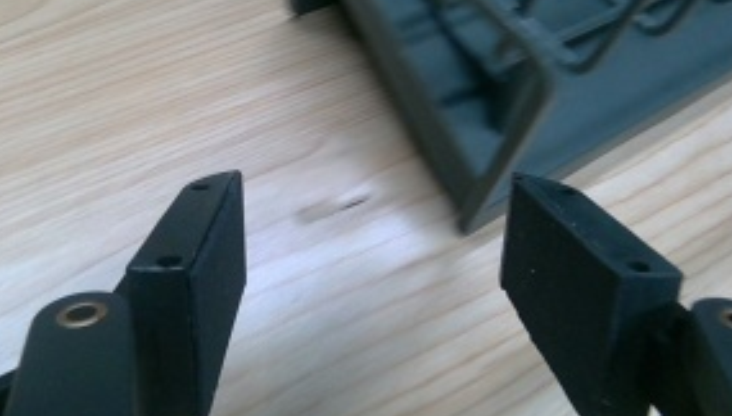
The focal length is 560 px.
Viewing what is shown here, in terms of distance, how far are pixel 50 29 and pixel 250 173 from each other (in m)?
0.081

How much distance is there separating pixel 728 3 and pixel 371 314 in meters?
0.162

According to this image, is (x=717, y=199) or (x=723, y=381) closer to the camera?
(x=723, y=381)

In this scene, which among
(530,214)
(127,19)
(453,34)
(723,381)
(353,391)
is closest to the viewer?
(723,381)

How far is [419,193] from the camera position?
0.516 feet

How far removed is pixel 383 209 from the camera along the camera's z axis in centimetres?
15.3

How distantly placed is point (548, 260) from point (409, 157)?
0.263 feet

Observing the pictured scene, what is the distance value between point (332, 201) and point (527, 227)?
67mm

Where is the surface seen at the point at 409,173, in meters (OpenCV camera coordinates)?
(0.012, -0.010, 0.160)

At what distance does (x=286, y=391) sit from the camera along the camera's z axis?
12.5cm

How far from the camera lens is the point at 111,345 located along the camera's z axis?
5.9cm

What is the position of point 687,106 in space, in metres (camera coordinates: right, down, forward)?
(0.105, -0.034, 0.190)

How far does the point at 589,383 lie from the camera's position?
79 millimetres

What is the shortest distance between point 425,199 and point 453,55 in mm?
39

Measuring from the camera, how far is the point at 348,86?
172 millimetres

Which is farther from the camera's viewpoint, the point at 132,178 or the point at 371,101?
the point at 371,101

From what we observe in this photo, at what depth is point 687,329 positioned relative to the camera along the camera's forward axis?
0.228 ft

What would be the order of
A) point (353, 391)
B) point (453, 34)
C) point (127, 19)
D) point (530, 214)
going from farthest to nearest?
point (127, 19) → point (453, 34) → point (353, 391) → point (530, 214)

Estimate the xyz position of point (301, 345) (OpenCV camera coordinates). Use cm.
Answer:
(-1.5, 3.2, 13.1)

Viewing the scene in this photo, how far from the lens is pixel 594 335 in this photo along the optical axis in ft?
0.252

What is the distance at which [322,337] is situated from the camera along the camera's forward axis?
0.133 m

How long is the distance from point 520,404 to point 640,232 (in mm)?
64

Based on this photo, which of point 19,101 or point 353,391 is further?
point 19,101
